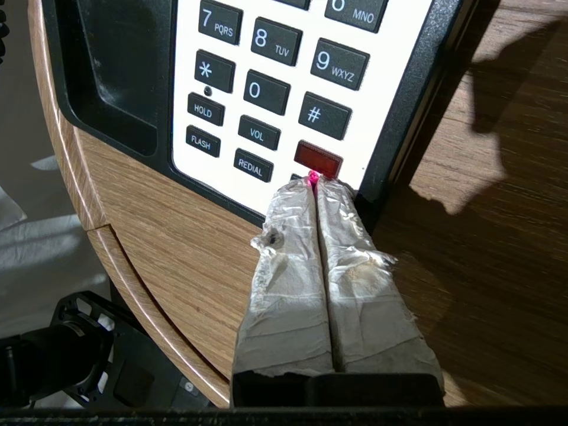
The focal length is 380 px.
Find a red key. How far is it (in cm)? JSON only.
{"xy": [319, 158], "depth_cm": 11.3}
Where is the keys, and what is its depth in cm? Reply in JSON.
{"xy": [267, 88], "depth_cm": 11.0}
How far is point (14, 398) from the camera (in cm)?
39.5
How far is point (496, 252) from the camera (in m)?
0.132
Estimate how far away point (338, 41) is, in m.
0.096
